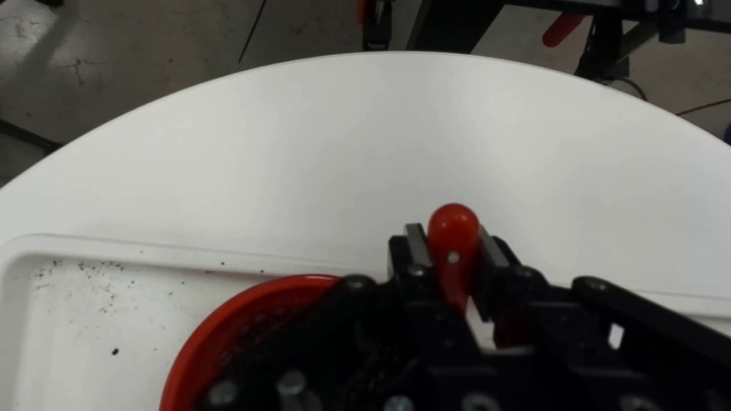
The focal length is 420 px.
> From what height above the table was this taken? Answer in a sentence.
It's 30.1 centimetres up.
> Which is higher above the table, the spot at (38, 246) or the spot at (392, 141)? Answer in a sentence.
The spot at (38, 246) is higher.
